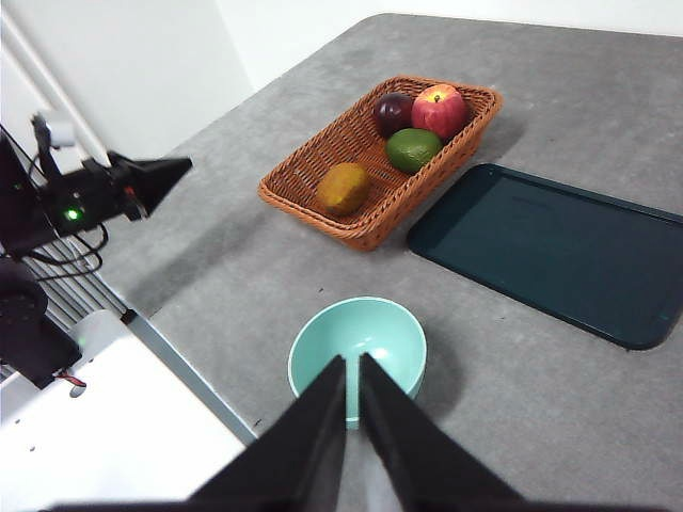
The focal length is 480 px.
The difference in camera distance, the spot at (53, 83) minus the spot at (553, 364), is 32.5 inches.
Looking through the camera, the spot at (299, 386) is about 15.8 inches away.
Measured from the camera, the spot at (306, 239) is 23.8 inches away.
The dark flat tray at (555, 251) lies at a distance from the spot at (256, 473) of about 18.6 inches.
